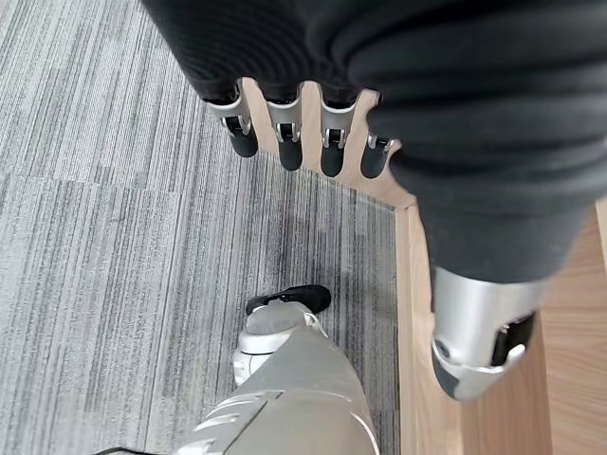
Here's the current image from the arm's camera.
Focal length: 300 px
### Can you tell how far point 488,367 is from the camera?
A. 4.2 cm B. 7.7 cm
B

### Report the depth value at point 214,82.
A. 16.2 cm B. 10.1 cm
B

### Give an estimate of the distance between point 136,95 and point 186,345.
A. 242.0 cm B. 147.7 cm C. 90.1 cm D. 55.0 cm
D

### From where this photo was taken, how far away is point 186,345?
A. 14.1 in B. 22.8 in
B

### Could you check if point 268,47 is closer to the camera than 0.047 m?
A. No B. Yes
A

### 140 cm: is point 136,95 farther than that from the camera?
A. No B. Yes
A

